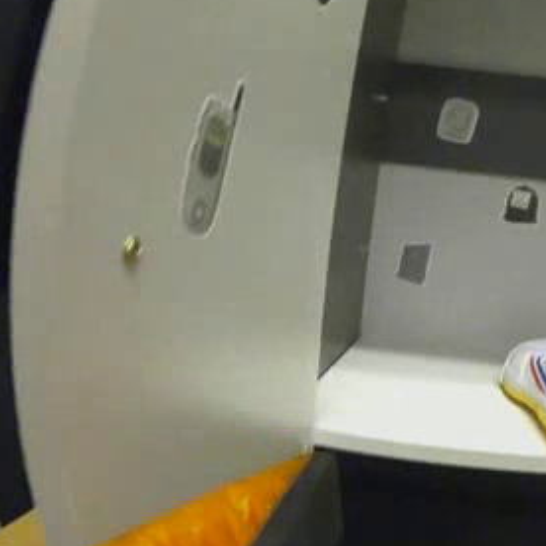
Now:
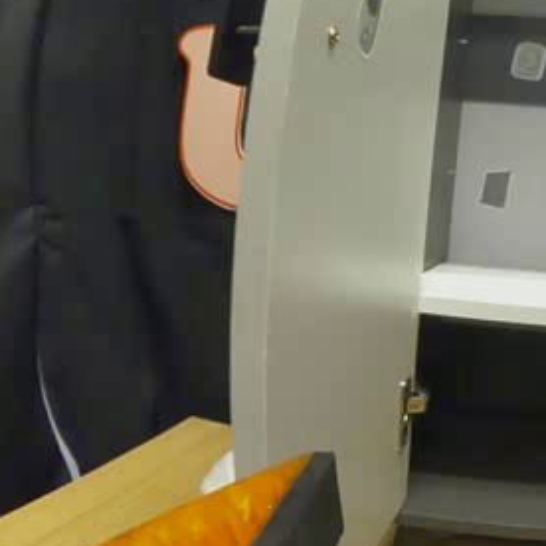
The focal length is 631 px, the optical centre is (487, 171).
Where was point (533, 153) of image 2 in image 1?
[457, 225]
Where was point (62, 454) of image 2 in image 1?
out of view
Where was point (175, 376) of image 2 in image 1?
hidden
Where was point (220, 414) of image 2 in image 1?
hidden
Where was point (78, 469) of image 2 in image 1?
out of view
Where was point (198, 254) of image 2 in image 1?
hidden
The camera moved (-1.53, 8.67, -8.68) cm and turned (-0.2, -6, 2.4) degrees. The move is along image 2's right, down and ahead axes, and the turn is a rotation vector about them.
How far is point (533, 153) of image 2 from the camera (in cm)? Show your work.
Same point in image 1: (457, 225)
Lens distortion: too large to triangulate
Depth by eye: about 74.9 cm
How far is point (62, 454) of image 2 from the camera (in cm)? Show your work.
Same point in image 1: out of view, so can't triangulate
Depth by eye: about 81.2 cm
